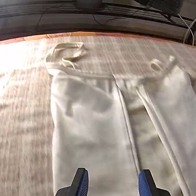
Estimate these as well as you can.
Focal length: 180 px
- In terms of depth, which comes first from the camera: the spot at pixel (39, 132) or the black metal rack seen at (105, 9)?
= spot at pixel (39, 132)
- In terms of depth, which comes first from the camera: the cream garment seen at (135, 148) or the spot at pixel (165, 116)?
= cream garment seen at (135, 148)
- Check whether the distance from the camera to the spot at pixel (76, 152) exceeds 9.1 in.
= no
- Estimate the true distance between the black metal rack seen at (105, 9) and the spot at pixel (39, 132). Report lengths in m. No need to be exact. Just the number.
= 0.90
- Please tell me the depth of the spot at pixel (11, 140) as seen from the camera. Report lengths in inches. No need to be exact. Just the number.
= 7
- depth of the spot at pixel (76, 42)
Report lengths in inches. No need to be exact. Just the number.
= 14
